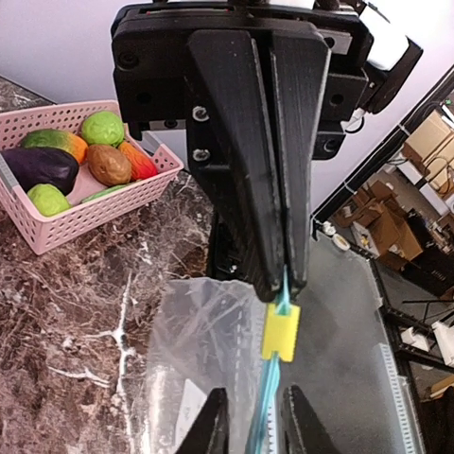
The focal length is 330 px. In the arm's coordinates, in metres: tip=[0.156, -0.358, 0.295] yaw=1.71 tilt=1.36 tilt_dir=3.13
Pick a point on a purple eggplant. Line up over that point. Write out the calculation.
Purple eggplant: at (44, 165)
Going straight down, the gripper lands: below the picture
Error right in the picture ≈ -0.195 m
Error up in the picture ≈ 0.310 m
Picture right, in the arm's axes = (cos(yaw), sin(yaw)) = (cos(1.71), sin(1.71)) = (-0.139, 0.990)
Picture up, in the arm's axes = (-sin(yaw), cos(yaw)) = (-0.990, -0.139)
Move = error right · picture right + error up · picture up = -0.195 · (-0.139, 0.990) + 0.310 · (-0.990, -0.139) = (-0.280, -0.236) m
Goal = tip + move = (0.156, -0.358) + (-0.280, -0.236) = (-0.124, -0.594) m
Length of the move = √((-0.280)² + (-0.236)²) = 0.366 m
Lined up before the move (within 0.02 m)? 0.366 ≥ 0.02, so no
